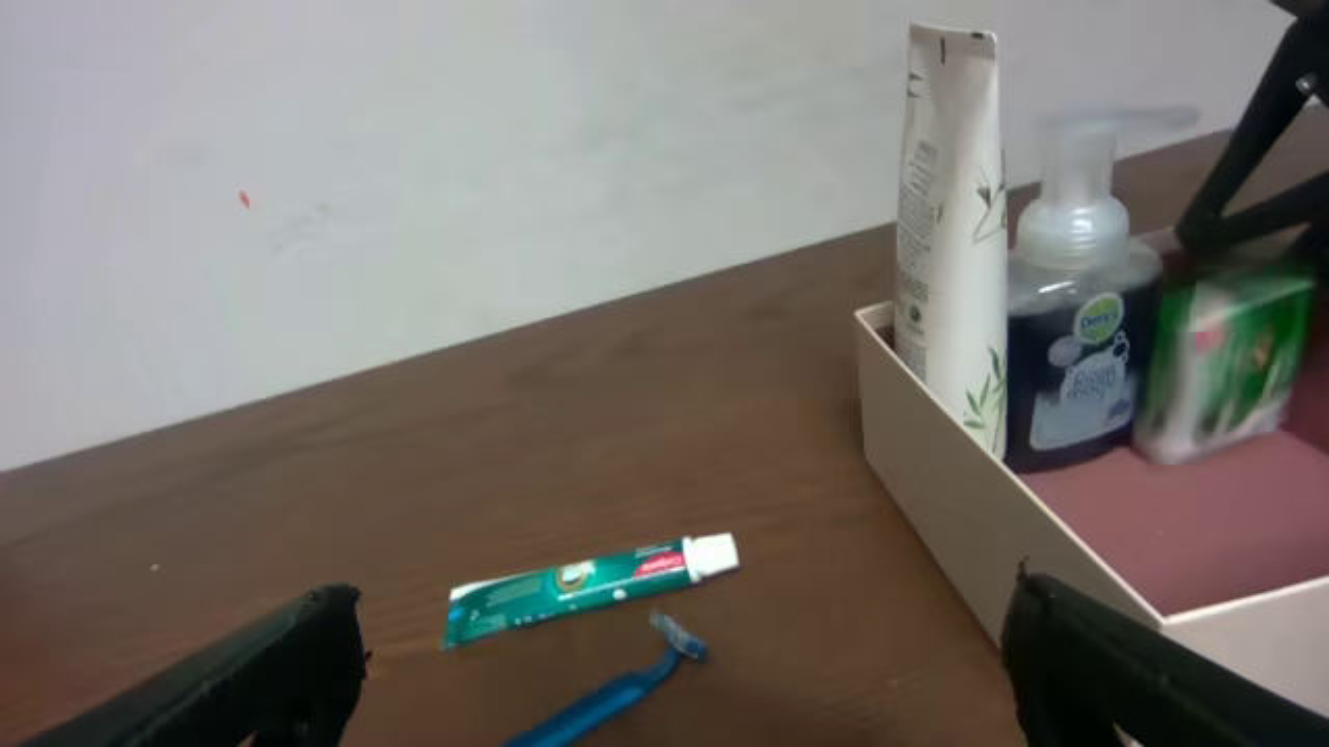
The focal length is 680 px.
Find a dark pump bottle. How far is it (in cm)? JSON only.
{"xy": [1082, 277], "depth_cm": 28.2}
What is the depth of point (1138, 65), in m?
0.62
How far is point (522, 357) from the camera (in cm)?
55.9
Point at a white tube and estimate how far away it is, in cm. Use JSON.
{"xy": [952, 164], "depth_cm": 23.4}
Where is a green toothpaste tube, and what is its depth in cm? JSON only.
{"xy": [495, 604], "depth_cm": 32.2}
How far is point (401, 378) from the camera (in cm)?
57.4
